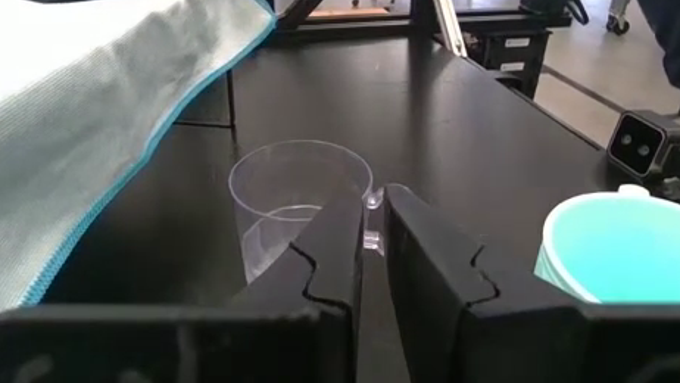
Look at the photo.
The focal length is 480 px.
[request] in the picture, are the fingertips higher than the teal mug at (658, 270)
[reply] Yes.
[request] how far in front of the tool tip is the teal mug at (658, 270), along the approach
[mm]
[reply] 82 mm along the approach axis.
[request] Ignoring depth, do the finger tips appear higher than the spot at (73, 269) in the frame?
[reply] Yes.
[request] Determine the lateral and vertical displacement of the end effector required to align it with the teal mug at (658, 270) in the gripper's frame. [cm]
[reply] Shift 13.8 cm right and 7.8 cm down.
